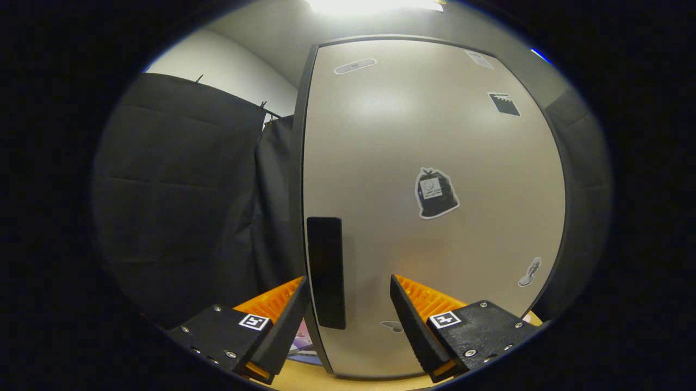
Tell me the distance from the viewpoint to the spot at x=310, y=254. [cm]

14.2 cm

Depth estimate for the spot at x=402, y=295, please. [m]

0.105 m

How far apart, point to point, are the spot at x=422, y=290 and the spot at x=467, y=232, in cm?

8.0 cm

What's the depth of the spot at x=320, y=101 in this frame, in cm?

17.7 cm

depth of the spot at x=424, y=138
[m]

0.150 m

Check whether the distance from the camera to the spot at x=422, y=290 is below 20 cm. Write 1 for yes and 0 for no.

1

